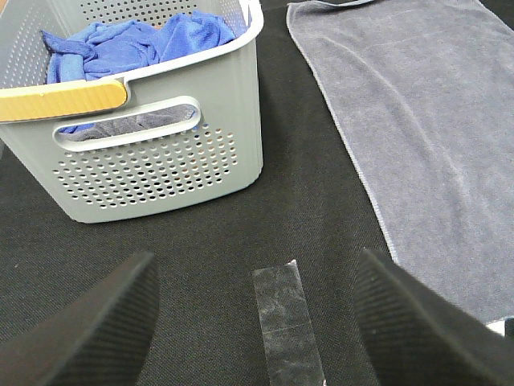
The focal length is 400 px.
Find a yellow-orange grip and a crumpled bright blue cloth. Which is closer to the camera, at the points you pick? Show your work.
Yellow-orange grip: at (65, 100), depth ≈ 29.4 cm
Crumpled bright blue cloth: at (136, 39), depth ≈ 53.4 cm
Comparison: 29.4 < 53.4
Closer to the camera: yellow-orange grip
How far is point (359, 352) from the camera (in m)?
0.33
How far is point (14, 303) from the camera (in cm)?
38.9
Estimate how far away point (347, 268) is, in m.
0.38
